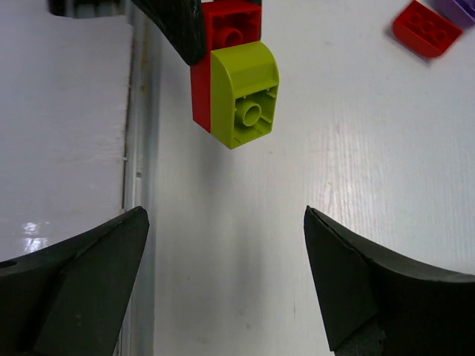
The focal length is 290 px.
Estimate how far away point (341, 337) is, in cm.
9.8
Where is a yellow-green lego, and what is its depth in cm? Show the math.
Position in the image: (245, 72)
Endpoints: (244, 44), (244, 143)
Size in pixels = 143 − 44 = 99 px
Physical size ≈ 5.1 cm
Distance from the camera = focal length × physical size ÷ size in pixels = 290 × 5.1 ÷ 99 = 14.9 cm
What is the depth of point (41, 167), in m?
0.367
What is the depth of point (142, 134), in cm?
35.9
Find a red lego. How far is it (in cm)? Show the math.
Position in the image: (426, 33)
Endpoints: (399, 15), (448, 47)
Size in pixels = √((448 − 399)² + (47 − 15)²) = 59 px
Physical size ≈ 6.1 cm
Distance from the camera = focal length × physical size ÷ size in pixels = 290 × 6.1 ÷ 59 = 30.0 cm
